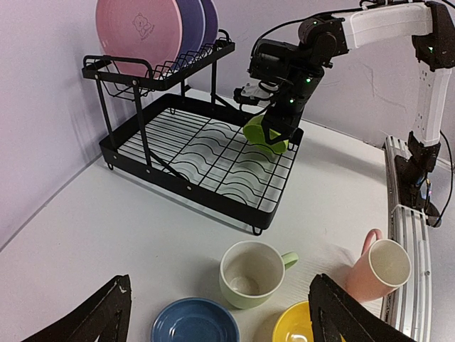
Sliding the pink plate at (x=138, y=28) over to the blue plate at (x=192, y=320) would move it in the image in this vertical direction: down.
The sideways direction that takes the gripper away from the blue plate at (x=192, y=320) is right.
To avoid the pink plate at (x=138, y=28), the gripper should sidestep right.
